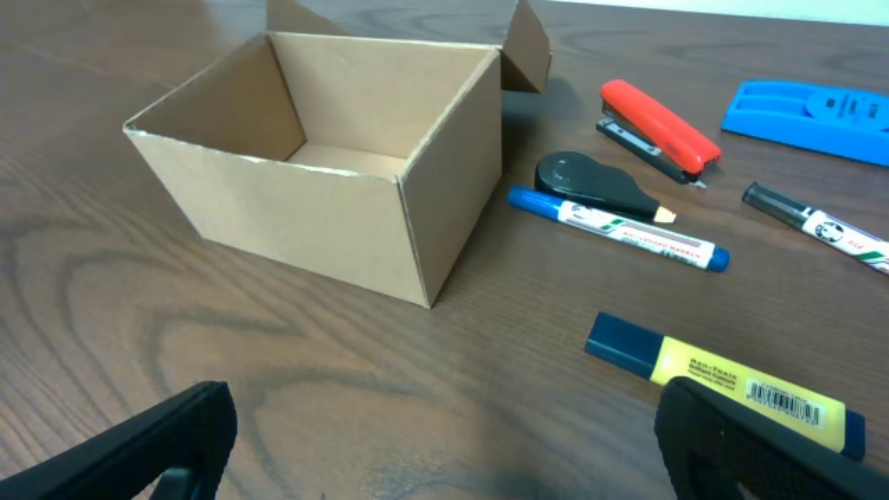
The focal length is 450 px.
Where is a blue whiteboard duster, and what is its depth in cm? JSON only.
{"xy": [828, 120], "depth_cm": 30.9}
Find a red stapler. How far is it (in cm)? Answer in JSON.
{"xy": [643, 125], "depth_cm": 32.5}
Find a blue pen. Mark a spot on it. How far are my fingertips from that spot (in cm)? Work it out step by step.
Where the fingertips would meet: pixel (439, 413), depth ≈ 9.5 cm
Blue pen: pixel (692, 250), depth ≈ 26.3 cm
Ahead = object depth − fingertip depth = 26.3 − 9.5 = 16.8 cm
Right of the fingertips ≈ 14.8 cm
Down from the fingertips ≈ -3.3 cm
Distance = √(ahead² + right² + down²) = √(16.8² + 14.8² + (-3.3)²) = 22.6 cm
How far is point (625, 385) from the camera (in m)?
0.226
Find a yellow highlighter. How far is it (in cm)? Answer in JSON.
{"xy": [636, 349], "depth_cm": 22.1}
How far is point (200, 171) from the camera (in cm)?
26.2
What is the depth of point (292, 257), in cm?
29.9
